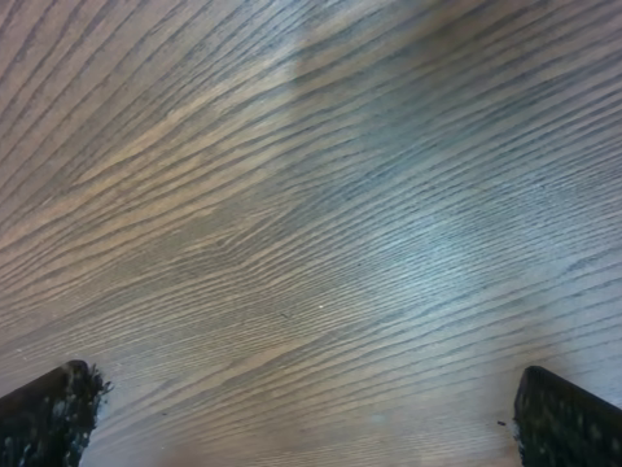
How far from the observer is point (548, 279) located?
22.1cm

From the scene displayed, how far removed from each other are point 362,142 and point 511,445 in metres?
0.259

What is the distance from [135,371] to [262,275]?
0.173 m

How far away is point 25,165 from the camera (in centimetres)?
25.0

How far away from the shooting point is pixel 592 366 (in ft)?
0.818

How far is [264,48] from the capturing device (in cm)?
18.5

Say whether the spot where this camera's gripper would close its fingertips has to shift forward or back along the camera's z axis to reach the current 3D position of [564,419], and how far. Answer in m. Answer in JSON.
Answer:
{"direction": "back", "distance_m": 0.017}

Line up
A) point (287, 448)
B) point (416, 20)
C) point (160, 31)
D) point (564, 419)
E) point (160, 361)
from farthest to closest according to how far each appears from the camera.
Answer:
1. point (287, 448)
2. point (160, 361)
3. point (160, 31)
4. point (416, 20)
5. point (564, 419)

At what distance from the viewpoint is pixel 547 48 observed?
16.3 cm

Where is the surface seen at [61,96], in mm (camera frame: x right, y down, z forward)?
(-131, -72, 219)

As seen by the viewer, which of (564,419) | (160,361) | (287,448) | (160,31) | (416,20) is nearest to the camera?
(564,419)

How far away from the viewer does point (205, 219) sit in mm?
245

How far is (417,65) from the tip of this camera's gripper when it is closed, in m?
0.140

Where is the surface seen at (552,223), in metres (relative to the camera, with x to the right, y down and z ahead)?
(0.118, -0.005, 0.203)

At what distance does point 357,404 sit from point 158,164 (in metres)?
0.221

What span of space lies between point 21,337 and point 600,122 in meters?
0.434

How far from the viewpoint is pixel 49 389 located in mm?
77

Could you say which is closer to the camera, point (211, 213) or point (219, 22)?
point (219, 22)

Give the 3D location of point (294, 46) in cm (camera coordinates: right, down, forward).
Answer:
(-0.7, -8.1, 18.2)

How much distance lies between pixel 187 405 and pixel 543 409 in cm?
33.9

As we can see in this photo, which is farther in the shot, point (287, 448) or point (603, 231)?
point (287, 448)

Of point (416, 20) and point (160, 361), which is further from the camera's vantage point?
point (160, 361)

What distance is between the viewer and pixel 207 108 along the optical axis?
0.675 ft

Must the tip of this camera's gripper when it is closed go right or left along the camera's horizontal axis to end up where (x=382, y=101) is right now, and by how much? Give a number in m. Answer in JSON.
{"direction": "right", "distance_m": 0.032}

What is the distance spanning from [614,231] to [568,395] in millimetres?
159

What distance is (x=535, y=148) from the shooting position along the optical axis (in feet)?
0.607

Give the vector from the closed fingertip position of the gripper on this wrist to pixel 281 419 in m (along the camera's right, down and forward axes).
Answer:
(-0.025, 0.120, 0.253)
